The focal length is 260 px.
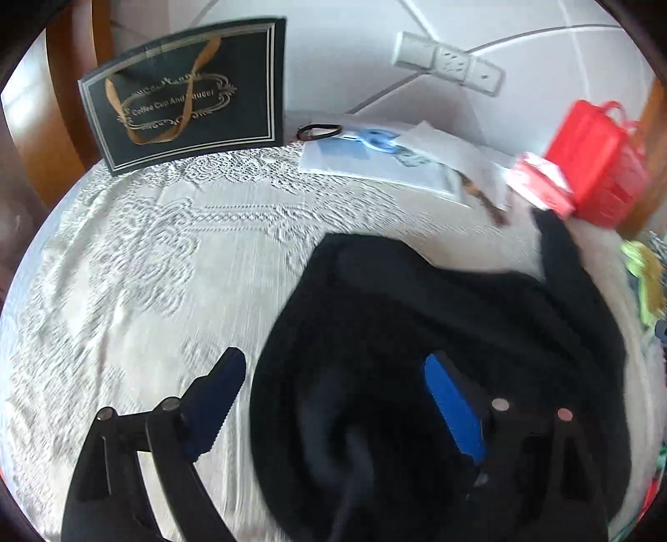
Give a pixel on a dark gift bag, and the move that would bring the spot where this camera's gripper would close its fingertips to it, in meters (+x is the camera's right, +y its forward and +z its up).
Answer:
[187, 95], offset (-0.169, 0.074, 0.254)

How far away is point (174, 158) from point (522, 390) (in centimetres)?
47.8

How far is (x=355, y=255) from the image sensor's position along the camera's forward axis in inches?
8.15

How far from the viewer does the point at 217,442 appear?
0.14 meters

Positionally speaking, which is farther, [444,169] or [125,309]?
[444,169]

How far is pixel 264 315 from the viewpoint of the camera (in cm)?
18.7

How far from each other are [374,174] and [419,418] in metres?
0.26

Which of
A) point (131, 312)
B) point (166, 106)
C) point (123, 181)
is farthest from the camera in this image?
point (123, 181)

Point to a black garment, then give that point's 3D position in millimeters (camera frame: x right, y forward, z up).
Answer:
[437,333], at (80, 180, -39)

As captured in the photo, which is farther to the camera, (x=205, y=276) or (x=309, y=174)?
(x=309, y=174)

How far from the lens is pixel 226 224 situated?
228mm

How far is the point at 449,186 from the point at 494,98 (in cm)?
41.6

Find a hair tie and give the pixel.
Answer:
[319,132]

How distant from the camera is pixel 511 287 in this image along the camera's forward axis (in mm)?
208

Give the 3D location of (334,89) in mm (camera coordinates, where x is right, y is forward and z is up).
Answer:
(5, 440, 418)

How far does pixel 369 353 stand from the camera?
168 millimetres

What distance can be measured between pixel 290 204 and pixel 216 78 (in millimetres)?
184

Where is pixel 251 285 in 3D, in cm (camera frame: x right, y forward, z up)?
(-6.4, 19.8, -0.3)

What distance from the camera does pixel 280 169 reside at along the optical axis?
0.906 ft

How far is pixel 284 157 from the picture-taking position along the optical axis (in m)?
0.29
